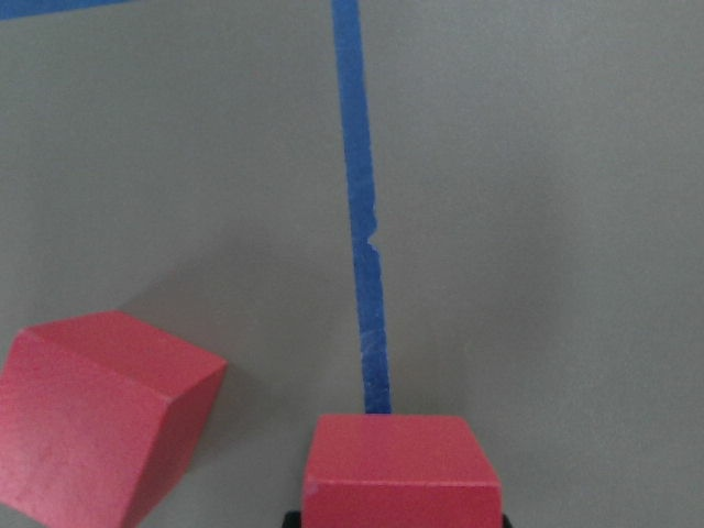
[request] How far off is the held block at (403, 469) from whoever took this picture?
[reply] Looks like 12.8 cm.
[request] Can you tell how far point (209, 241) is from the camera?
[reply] Maybe 19.2 cm.
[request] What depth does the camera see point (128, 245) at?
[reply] The camera is 19.5 cm from point (128, 245).
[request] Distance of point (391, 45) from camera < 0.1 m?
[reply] Nope
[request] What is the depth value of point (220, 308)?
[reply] Roughly 19.2 cm.
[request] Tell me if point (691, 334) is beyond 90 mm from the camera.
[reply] Yep
